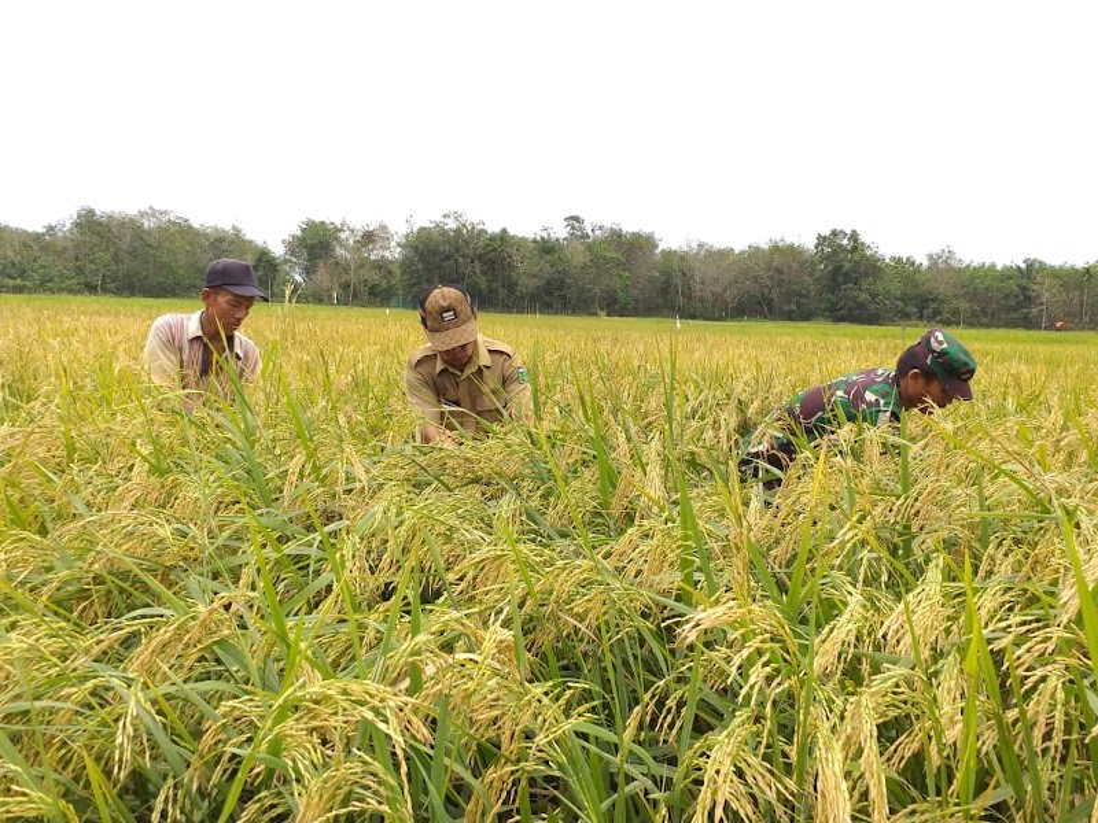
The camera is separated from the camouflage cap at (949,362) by 2.218 m.
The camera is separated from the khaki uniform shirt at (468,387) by 2.971 m.
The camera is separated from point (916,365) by 2.286 m.
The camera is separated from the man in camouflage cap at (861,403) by 2.373 m.
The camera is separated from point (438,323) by 2.613 m.
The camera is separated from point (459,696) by 0.986 m.
